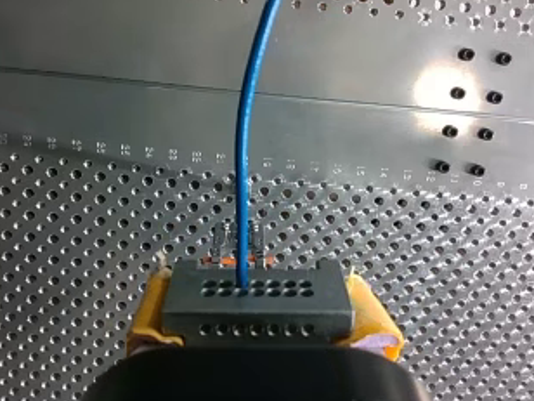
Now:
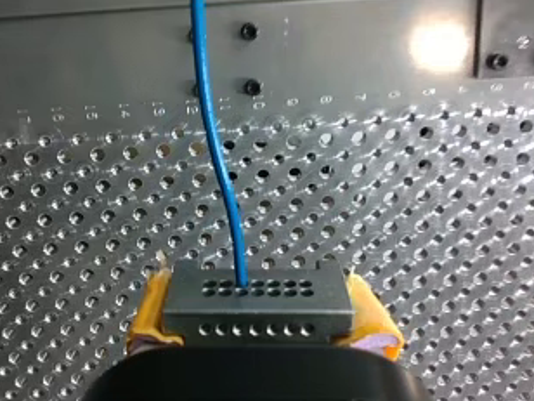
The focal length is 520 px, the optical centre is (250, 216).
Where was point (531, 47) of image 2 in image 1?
out of view
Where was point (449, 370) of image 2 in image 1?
out of view
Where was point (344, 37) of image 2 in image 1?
out of view
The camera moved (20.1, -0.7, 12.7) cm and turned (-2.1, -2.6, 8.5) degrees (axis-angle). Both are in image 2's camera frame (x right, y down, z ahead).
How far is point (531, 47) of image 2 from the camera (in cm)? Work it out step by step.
Match in image 1: out of view, so can't triangulate
Estimated depth ≈ 29.8 cm
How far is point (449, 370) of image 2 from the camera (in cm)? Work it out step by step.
Match in image 1: out of view, so can't triangulate
Estimated depth ≈ 37.4 cm
